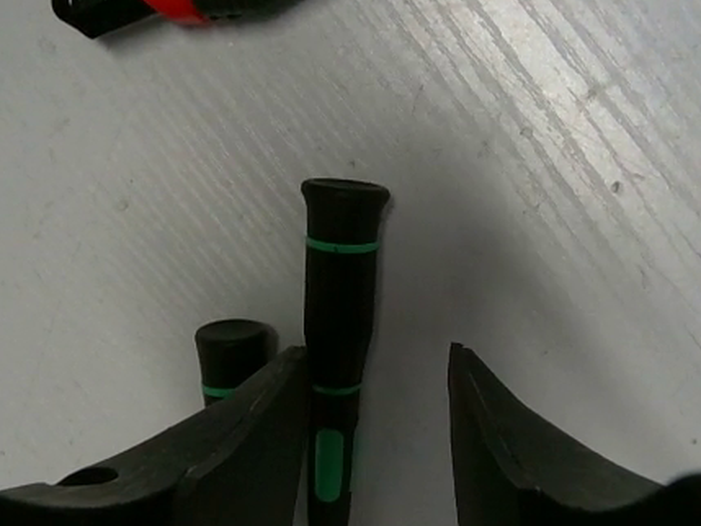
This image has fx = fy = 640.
Report the depth value at point (445, 35). Give it in centimeters. -> 14.4 cm
Along the viewing direction, how far away is point (265, 270) in centimeters? -> 16.1 cm
I want to know how far the black-and-green screwdriver located at (335, 332) is from the camera. Give it in centimeters. -> 14.8 cm
Find the distance between point (294, 25) and the camera. Give it in centimeters. -> 14.9 cm
How far apart, point to point, are point (409, 379) and the black-and-green screwdriver located at (335, 332) in centimeters? -> 2.6 cm
Using depth, how far is point (491, 226) from point (294, 25) in centimeters? -> 6.4 cm
Not the pixel distance, the real one: how far is point (445, 35) from point (265, 270) in centimeters? -> 7.0 cm
Camera-to-point (151, 13) range in centimeters? -> 14.4 cm
